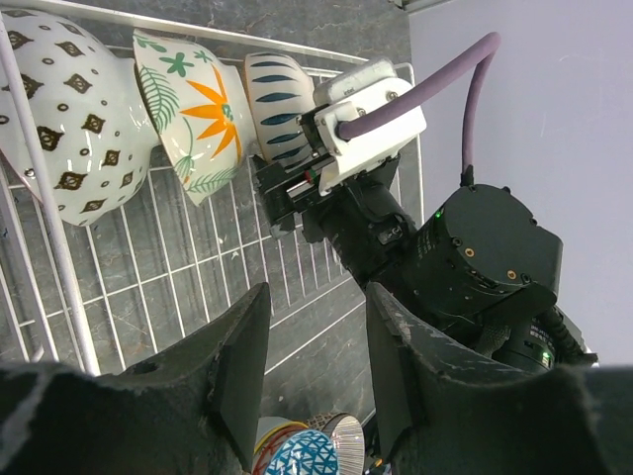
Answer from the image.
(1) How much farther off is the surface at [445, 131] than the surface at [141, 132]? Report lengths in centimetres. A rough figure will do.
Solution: The surface at [445, 131] is 58 centimeters farther back.
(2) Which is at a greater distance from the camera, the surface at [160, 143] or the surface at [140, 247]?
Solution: That would be the surface at [140, 247].
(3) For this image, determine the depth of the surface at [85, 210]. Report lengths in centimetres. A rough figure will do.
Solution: The camera is 20 centimeters from the surface at [85, 210].
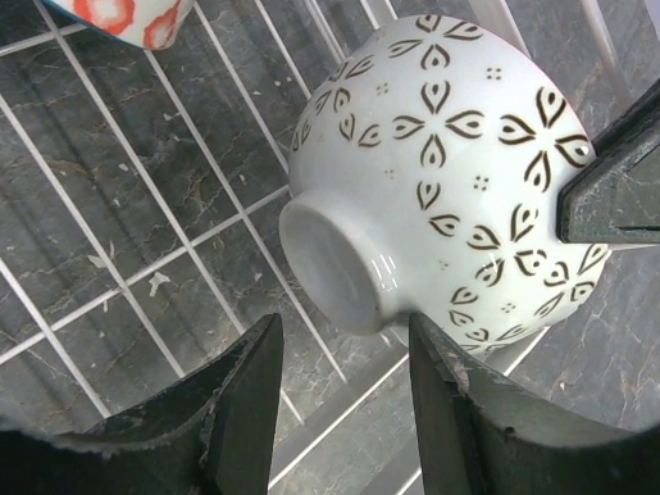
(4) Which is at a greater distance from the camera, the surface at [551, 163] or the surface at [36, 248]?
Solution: That would be the surface at [36, 248].
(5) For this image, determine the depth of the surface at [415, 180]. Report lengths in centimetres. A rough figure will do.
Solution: The camera is 13 centimeters from the surface at [415, 180].
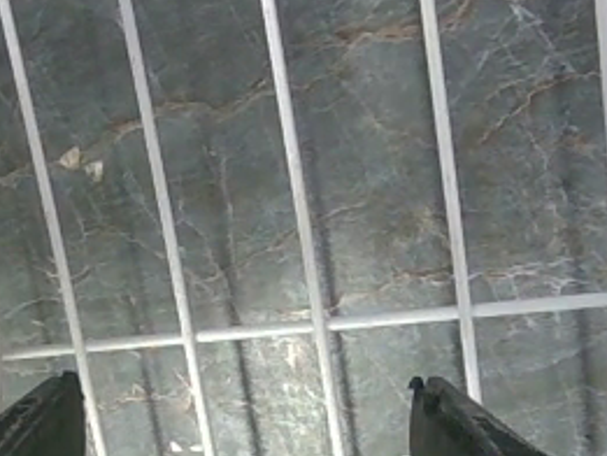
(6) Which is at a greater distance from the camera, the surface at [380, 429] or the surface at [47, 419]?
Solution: That would be the surface at [380, 429].
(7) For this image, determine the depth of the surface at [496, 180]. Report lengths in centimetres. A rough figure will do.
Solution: The camera is 20 centimeters from the surface at [496, 180].
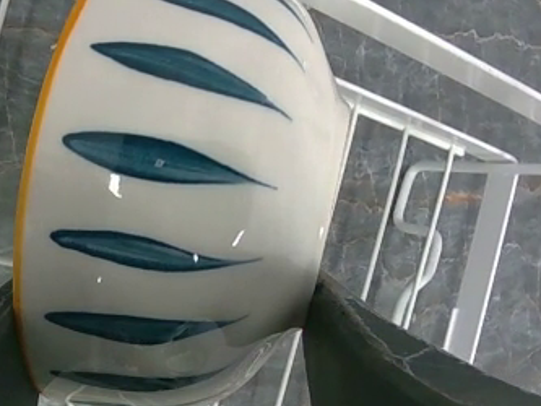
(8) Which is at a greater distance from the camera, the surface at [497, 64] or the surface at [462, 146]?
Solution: That would be the surface at [497, 64].
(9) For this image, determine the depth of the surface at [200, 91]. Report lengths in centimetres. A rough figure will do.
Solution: The camera is 11 centimeters from the surface at [200, 91].
